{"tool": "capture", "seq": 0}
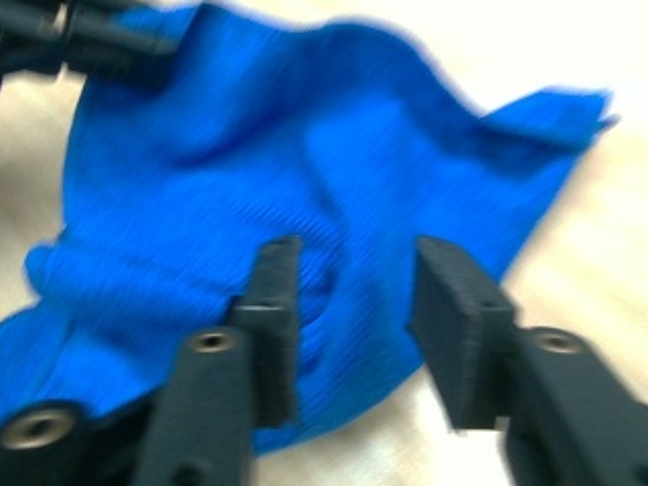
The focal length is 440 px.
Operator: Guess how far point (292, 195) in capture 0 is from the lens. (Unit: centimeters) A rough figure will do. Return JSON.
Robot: {"answer_cm": 19}
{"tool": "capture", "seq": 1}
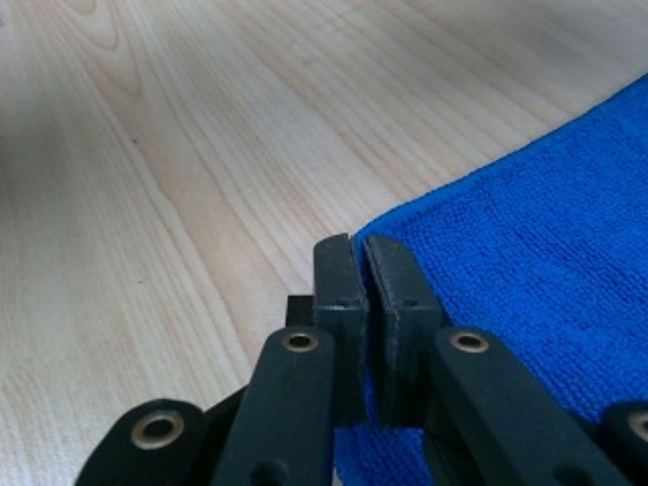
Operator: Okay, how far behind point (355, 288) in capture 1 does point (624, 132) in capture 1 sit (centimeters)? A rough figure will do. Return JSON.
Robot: {"answer_cm": 7}
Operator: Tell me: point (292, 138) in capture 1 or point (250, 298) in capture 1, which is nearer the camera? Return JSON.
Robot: {"answer": "point (250, 298) in capture 1"}
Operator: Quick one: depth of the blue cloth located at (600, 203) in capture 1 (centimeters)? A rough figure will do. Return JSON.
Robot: {"answer_cm": 14}
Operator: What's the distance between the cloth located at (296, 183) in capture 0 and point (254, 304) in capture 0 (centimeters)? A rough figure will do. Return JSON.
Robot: {"answer_cm": 12}
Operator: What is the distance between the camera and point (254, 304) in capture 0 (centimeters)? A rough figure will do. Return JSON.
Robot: {"answer_cm": 7}
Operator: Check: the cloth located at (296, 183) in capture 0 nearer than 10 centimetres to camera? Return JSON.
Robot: {"answer": false}
